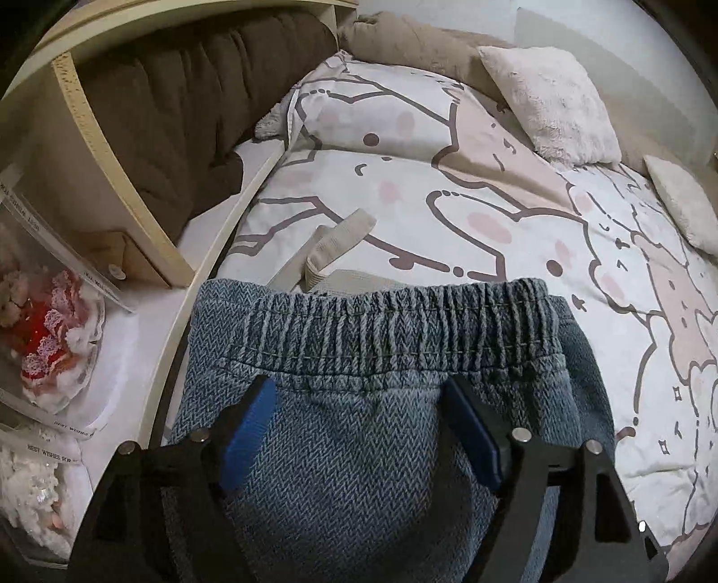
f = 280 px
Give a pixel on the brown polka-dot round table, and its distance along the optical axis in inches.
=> not in this picture
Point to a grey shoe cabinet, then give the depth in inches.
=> no grey shoe cabinet in this image
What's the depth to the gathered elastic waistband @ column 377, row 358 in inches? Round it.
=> roughly 4 in
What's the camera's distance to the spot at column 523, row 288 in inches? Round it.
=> roughly 4 in
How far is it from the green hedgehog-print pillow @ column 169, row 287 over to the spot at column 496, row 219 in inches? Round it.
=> can't see any green hedgehog-print pillow
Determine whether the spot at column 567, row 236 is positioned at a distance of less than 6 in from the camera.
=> no
